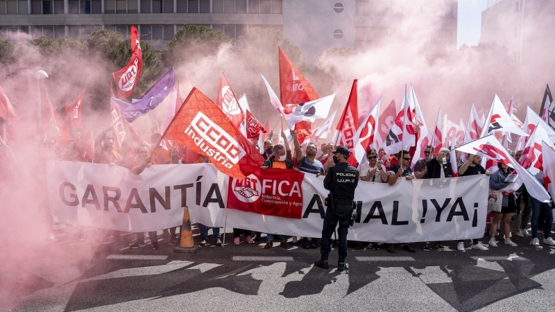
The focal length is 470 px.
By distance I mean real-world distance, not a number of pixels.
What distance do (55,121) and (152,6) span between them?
35695mm

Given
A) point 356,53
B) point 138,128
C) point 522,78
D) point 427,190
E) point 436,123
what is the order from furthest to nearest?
point 356,53
point 522,78
point 138,128
point 436,123
point 427,190

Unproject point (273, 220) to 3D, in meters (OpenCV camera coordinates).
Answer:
(-0.06, 1.01, 7.32)

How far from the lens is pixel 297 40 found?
43531mm

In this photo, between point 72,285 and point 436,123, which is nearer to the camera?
point 72,285

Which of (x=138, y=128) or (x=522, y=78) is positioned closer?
(x=138, y=128)

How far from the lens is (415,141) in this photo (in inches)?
329

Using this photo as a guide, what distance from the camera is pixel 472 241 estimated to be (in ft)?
24.6

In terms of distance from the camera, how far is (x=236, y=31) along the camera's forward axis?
43.2 m

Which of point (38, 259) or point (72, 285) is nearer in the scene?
point (72, 285)

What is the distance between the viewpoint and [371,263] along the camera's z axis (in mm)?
6430

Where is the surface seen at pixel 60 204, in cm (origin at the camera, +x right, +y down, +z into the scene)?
(-344, 78, 738)

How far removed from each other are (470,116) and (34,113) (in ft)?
47.7

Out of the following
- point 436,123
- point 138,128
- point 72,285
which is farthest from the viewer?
point 138,128

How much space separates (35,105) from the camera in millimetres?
17422

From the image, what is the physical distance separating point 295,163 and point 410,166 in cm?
206

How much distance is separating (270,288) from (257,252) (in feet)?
5.24

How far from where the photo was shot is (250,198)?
7.33m

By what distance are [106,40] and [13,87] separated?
40.0 ft

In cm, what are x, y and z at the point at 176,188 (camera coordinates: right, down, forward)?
(-158, 51, 730)

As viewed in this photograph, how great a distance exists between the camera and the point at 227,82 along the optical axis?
9594mm

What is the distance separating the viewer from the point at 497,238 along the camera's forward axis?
7.97 metres

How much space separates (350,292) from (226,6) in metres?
41.3
